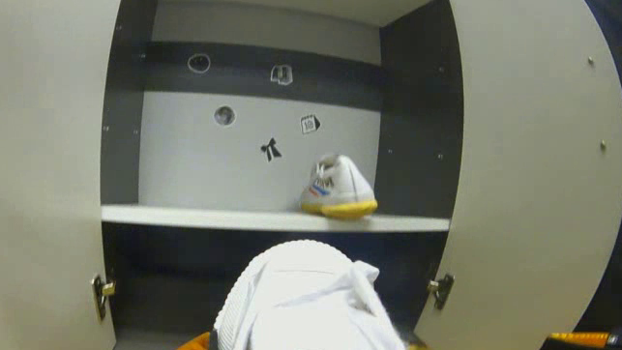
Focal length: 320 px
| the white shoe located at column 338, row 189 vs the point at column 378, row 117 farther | the point at column 378, row 117 |
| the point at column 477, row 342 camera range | 0.306 m |
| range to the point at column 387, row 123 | 0.625 m |
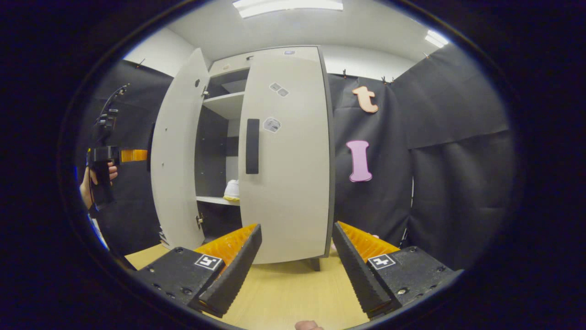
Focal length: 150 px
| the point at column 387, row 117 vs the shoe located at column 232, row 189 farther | the point at column 387, row 117 |
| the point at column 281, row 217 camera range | 0.388 m |
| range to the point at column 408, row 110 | 0.760 m |
